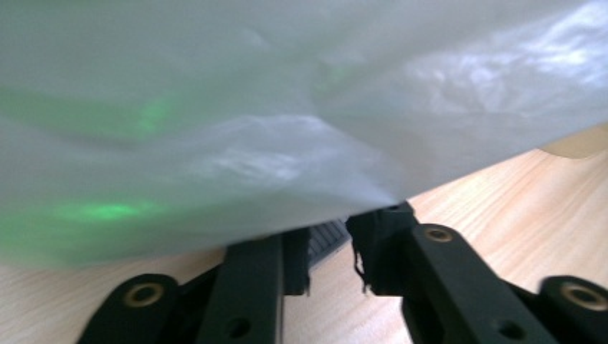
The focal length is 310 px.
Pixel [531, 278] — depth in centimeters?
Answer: 17.7
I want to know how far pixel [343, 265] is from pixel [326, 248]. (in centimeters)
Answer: 1.5
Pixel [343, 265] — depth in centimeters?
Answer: 14.1
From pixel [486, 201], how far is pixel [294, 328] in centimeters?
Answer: 15.3
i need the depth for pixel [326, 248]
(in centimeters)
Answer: 13.3
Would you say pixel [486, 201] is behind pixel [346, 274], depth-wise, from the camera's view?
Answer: Yes.
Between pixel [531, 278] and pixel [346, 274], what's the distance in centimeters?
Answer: 11.8
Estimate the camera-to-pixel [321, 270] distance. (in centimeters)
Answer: 13.8
